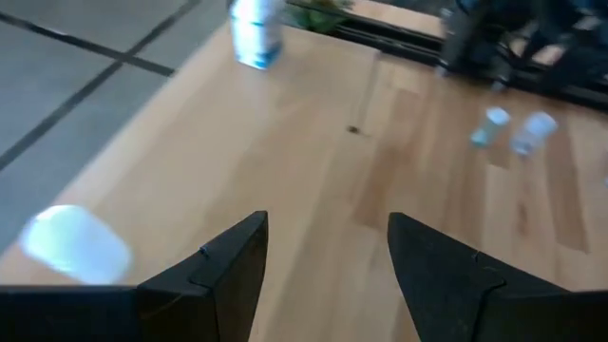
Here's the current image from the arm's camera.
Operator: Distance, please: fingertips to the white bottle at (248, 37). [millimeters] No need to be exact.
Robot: 267mm
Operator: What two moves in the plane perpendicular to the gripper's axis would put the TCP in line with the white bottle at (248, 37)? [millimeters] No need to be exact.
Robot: left by 70mm, up by 80mm
